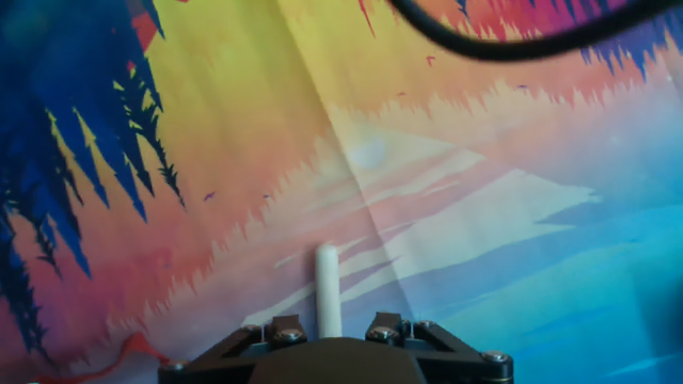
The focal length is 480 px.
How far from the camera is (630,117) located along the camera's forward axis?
0.311 metres

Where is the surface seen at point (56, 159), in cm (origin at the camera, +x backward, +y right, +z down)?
(-28.9, -17.2, -1.7)

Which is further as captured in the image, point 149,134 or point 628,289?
point 628,289

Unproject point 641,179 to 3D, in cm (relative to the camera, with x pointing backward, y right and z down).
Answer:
(-31.4, 19.2, -0.5)

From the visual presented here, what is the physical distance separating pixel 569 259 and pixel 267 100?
218 millimetres

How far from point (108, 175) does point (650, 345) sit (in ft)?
1.191

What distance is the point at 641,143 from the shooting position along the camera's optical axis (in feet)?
1.025

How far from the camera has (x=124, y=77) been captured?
289mm

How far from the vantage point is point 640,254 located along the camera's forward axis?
1.037 feet

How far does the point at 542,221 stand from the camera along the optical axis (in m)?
0.311

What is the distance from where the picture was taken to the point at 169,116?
0.959ft

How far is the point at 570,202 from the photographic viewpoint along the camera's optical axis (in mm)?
311

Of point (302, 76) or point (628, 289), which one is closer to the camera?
point (302, 76)

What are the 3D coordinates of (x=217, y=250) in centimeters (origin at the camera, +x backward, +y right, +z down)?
(-29.8, -7.9, 3.9)

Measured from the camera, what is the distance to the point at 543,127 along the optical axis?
308 mm

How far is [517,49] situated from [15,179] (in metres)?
0.316

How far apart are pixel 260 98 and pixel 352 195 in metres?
0.082

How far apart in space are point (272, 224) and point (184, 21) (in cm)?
13.3

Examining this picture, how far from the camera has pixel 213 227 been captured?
0.976 ft

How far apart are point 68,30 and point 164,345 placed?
7.78 inches
